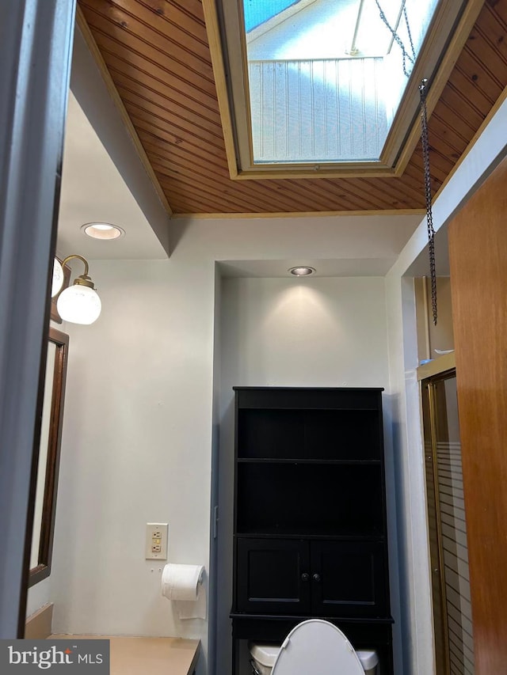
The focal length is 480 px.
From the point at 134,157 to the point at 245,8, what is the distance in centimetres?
68

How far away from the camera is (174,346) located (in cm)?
225

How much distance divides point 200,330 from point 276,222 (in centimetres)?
64

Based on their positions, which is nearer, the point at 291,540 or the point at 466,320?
the point at 466,320

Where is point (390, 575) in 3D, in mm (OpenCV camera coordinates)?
(641, 1118, 2266)

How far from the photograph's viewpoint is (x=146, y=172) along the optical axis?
1894 millimetres

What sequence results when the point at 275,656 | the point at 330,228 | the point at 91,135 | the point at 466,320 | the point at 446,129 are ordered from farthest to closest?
the point at 330,228 → the point at 275,656 → the point at 446,129 → the point at 91,135 → the point at 466,320

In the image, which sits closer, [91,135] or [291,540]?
[91,135]

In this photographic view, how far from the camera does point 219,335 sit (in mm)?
2463

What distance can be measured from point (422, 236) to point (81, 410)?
5.39 ft

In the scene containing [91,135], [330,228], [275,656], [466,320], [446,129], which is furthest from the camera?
[330,228]

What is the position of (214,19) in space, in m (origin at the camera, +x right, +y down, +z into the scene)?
(-0.10, -0.79, 1.20)

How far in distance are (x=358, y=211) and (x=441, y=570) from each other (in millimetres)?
1557

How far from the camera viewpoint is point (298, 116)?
1.68 m

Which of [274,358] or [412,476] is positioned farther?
[274,358]

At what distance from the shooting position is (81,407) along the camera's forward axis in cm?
222

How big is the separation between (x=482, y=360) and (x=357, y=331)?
5.10ft

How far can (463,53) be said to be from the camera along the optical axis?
1.31 metres

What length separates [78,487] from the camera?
2.15 metres

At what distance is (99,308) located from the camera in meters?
1.74

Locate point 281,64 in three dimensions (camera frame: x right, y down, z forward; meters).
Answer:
(0.09, -0.86, 1.52)

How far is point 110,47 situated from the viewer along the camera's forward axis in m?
1.32

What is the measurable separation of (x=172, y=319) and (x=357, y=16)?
1.39 meters
